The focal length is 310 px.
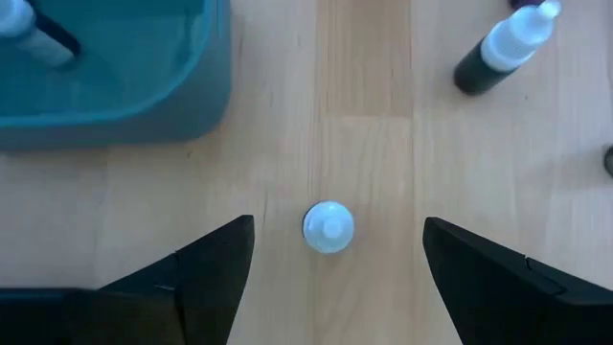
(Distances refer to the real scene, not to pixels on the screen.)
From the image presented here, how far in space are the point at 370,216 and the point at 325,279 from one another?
0.03 metres

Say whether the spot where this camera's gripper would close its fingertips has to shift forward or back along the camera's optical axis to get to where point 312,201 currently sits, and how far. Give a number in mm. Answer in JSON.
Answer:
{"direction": "forward", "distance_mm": 30}

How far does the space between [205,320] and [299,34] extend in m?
0.13

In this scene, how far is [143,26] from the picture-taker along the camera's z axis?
150mm

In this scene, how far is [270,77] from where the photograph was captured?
148 millimetres

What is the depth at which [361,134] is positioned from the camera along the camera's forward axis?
14.4 cm

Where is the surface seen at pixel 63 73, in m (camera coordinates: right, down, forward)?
(-0.117, -0.049, 0.146)

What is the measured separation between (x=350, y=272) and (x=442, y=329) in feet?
0.15

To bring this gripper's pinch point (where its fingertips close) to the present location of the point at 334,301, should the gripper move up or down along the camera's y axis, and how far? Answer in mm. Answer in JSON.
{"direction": "down", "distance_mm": 35}

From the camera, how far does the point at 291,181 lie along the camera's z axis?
0.14 metres

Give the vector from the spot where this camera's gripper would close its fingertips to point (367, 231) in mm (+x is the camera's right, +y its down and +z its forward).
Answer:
(16, 6, 28)

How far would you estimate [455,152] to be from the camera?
14.3cm

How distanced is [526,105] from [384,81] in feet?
0.22

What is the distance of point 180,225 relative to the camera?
5.44 inches

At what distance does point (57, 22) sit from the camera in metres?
0.15

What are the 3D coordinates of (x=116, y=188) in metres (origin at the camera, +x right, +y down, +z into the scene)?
(-0.088, 0.006, 0.141)

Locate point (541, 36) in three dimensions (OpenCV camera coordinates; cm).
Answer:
(8.0, -4.8, 10.6)

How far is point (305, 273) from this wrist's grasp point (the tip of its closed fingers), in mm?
37

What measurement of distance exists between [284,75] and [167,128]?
0.212ft

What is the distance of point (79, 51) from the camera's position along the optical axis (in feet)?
0.48

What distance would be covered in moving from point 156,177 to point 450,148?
0.14 m

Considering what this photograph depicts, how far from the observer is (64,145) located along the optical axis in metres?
0.13
